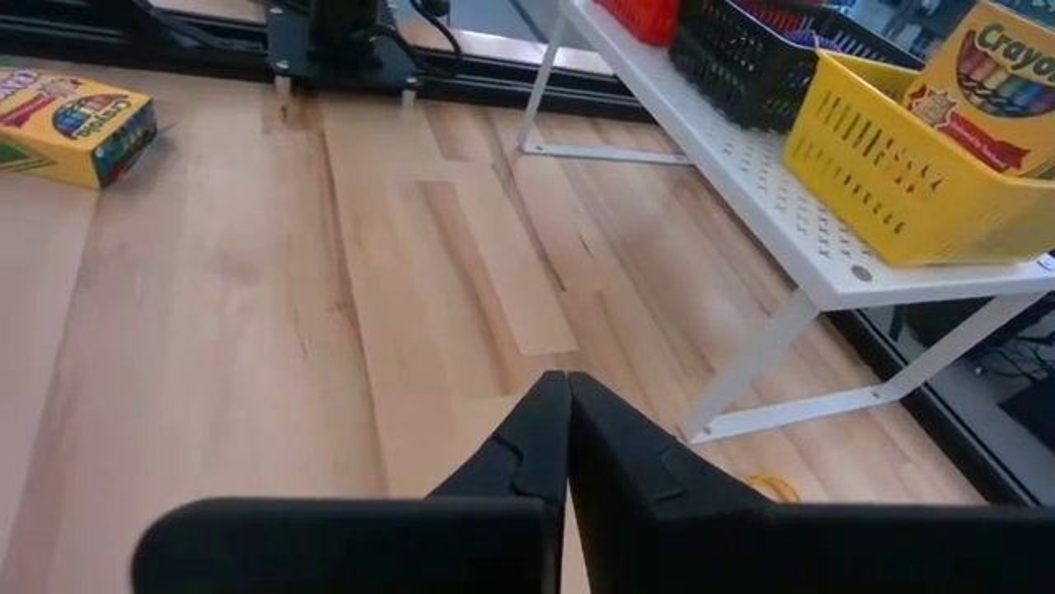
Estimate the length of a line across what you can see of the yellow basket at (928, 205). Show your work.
Actual span ≈ 14.2 cm
Edges: (808, 93), (1019, 260)
Span in the image = sqrt((1019 - 808)^2 + (260 - 93)^2) = 269 px
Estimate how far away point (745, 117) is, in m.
0.314
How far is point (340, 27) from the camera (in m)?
0.450
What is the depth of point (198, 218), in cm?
33.1
